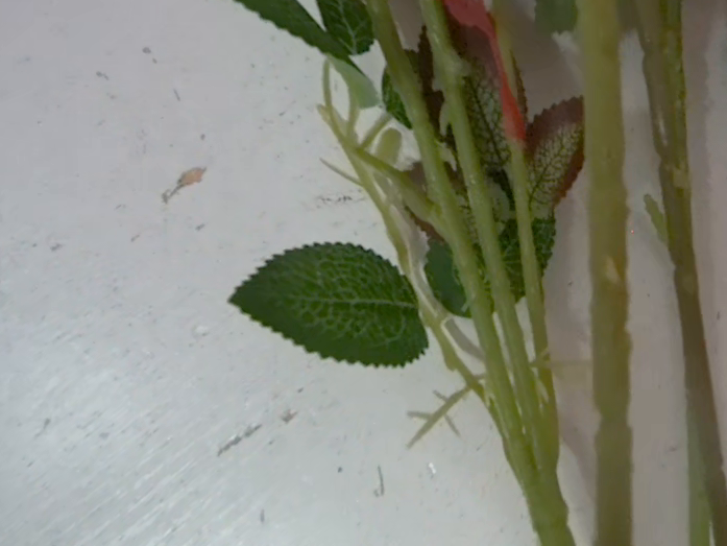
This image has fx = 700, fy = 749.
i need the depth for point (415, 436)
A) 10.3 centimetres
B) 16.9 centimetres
B)

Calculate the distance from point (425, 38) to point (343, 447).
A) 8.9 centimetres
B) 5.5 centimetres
A)

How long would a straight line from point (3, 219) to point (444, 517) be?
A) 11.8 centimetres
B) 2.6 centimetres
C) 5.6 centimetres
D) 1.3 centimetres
A)

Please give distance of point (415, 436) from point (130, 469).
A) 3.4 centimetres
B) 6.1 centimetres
B)

